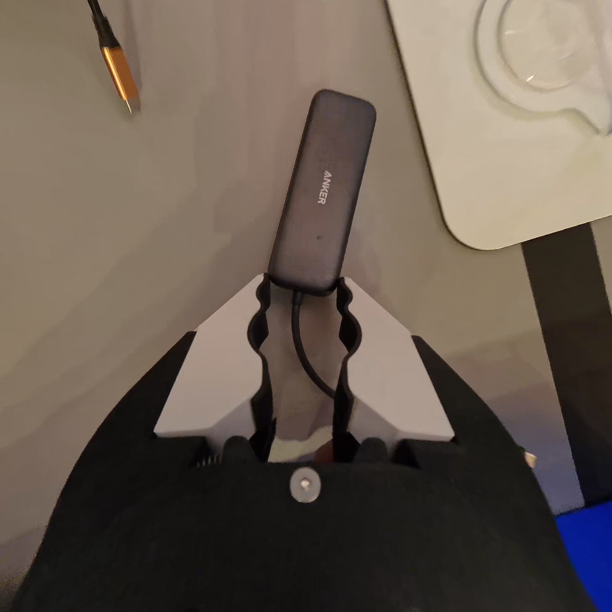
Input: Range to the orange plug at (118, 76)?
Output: Around 14.7cm.
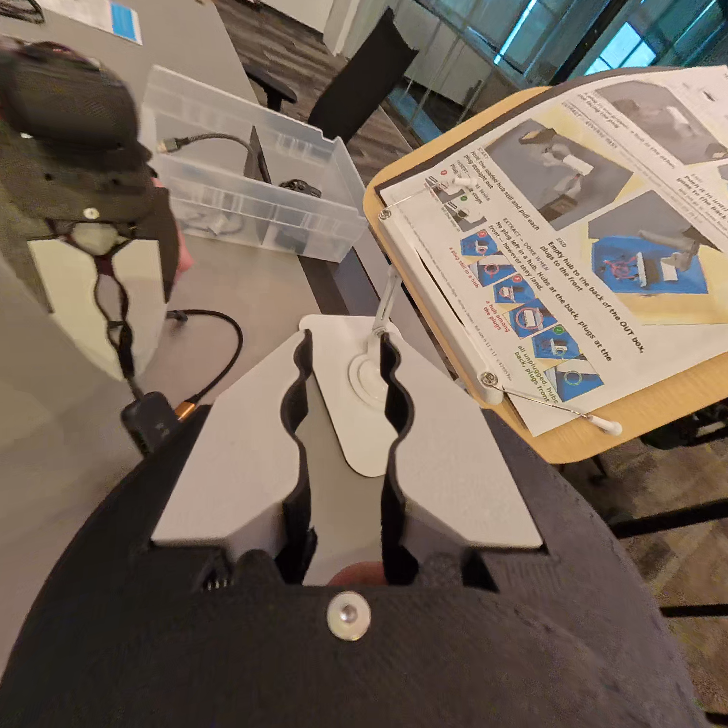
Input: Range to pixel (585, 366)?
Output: Around 27.5cm.
